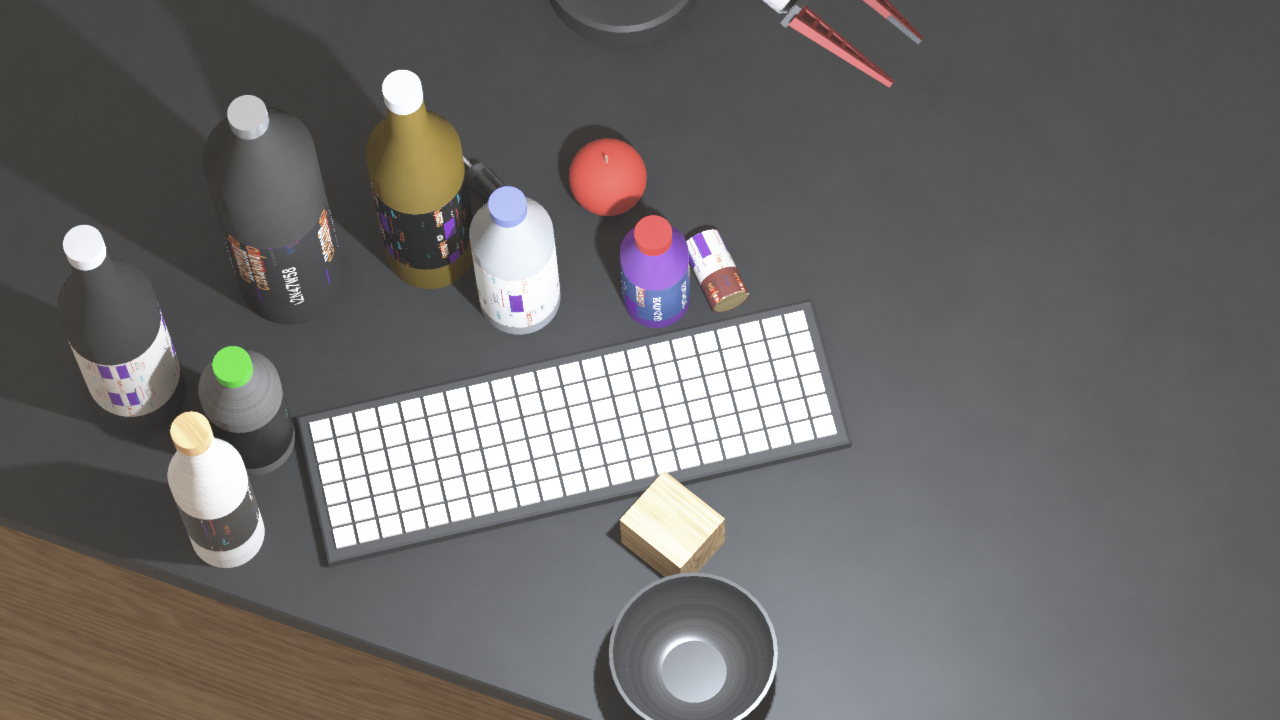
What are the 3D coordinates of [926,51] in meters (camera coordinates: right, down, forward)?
(0.243, -0.262, 3.323)

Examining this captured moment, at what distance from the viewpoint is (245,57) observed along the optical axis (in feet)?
10.948

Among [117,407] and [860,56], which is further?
[117,407]

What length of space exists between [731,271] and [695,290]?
43 mm

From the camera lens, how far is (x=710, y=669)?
3.116 meters

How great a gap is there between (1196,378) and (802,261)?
1.111 ft

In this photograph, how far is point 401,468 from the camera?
317.6cm

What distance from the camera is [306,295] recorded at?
319.7cm

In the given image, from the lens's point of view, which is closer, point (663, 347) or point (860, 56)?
point (860, 56)

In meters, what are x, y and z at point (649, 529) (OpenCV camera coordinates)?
(0.008, 0.135, 3.109)

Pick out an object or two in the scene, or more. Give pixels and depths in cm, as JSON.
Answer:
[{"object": "bottle", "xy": [419, 188], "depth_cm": 307.4}]

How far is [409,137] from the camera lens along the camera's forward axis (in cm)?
303.3

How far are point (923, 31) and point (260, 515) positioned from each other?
2.308 ft

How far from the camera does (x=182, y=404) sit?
3216 mm

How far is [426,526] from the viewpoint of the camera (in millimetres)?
3157

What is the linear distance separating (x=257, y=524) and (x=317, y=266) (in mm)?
215

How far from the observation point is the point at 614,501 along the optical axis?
3174 millimetres
